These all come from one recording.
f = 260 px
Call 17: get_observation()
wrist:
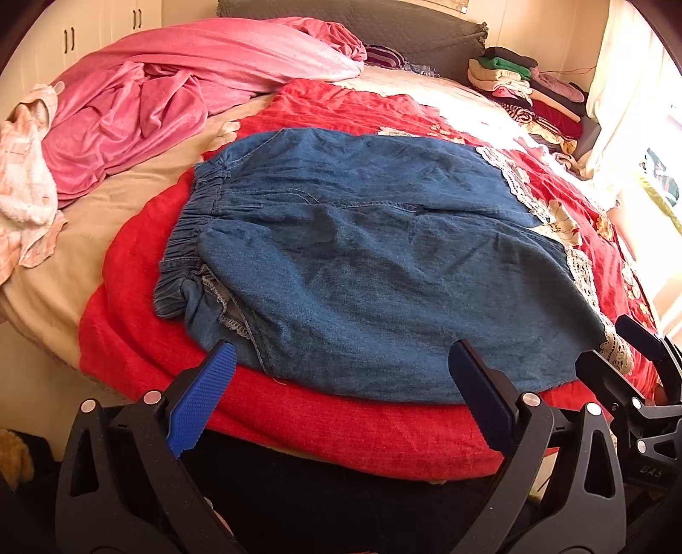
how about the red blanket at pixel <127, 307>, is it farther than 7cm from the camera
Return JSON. {"value": true}
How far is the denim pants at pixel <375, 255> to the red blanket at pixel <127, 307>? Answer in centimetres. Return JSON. {"value_cm": 20.8}
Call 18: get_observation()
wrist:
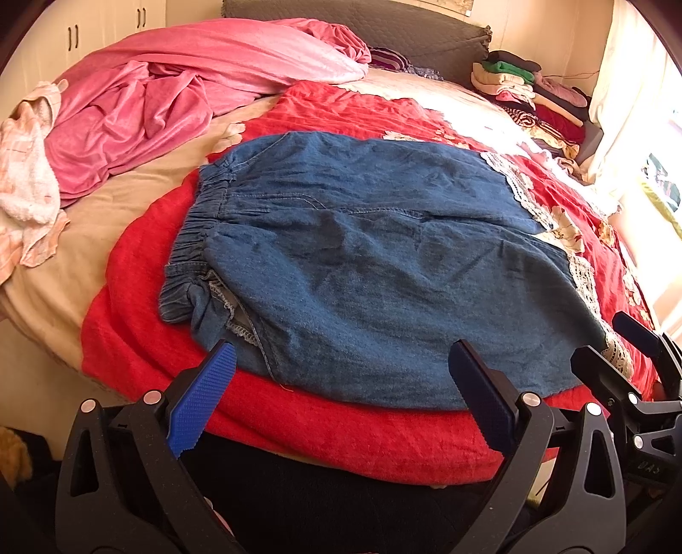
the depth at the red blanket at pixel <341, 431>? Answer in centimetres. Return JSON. {"value_cm": 14.1}
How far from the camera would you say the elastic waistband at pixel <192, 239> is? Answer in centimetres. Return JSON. {"value_cm": 19.0}
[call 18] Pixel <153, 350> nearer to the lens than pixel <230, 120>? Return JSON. {"value": true}
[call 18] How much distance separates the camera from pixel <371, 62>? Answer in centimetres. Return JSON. {"value_cm": 130.6}
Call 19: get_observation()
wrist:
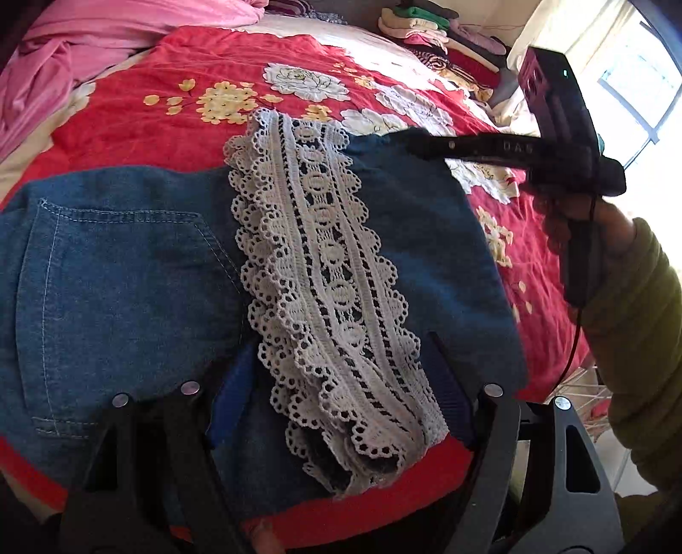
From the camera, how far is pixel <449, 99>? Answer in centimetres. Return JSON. {"value_cm": 45.8}
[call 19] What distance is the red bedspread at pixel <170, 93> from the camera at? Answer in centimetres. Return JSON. {"value_cm": 18.1}
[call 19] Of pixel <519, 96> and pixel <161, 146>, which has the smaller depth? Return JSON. {"value": "pixel <161, 146>"}
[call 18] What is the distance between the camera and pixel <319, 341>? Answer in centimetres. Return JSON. {"value_cm": 15.2}
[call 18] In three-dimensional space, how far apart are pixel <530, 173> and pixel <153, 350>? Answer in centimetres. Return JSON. {"value_cm": 70.2}
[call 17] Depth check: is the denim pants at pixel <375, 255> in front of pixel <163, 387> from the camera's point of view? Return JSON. {"value": false}
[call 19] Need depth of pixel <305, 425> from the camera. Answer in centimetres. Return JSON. {"value_cm": 8.4}
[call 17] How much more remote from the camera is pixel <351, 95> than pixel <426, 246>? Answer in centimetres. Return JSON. {"value_cm": 34.0}
